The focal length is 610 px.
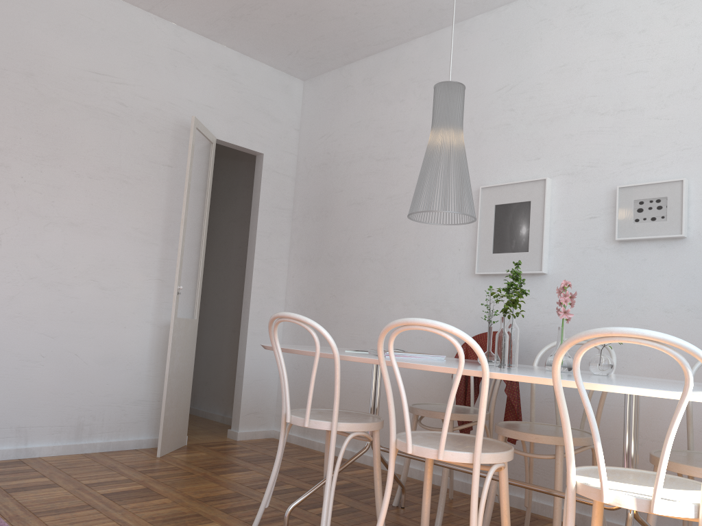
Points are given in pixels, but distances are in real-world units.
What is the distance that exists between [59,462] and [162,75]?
256 cm

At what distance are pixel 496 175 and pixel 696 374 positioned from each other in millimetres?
1514

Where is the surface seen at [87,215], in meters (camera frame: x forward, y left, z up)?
(3.79, 1.65, 0.36)

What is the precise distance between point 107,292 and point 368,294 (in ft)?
5.60

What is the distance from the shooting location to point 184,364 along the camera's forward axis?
4.09 meters

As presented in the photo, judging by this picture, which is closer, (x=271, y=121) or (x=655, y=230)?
(x=655, y=230)

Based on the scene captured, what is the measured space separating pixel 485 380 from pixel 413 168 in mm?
2448

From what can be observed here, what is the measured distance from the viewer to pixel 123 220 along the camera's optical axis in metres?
3.95

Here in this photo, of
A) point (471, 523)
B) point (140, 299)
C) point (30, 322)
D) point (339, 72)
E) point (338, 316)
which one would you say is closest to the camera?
point (471, 523)

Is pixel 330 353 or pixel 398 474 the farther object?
pixel 398 474

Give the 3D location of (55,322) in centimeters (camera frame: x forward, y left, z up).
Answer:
(365, 177, -30)

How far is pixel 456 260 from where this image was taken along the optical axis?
12.2 feet

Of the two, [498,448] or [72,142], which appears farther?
[72,142]

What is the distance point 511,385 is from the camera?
3.00 m

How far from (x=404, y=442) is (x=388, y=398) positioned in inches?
6.0

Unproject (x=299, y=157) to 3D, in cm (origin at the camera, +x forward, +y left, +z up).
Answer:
(496, 42, 95)

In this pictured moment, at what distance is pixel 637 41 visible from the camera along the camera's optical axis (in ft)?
10.1

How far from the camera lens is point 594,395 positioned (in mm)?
3023

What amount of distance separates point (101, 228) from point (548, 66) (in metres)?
2.87

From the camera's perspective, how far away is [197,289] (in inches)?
168

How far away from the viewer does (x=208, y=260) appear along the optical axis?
19.0 ft

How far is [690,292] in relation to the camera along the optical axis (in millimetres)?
2768

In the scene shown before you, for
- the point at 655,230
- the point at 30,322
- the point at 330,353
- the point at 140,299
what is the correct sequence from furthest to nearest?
the point at 140,299 > the point at 30,322 > the point at 655,230 > the point at 330,353
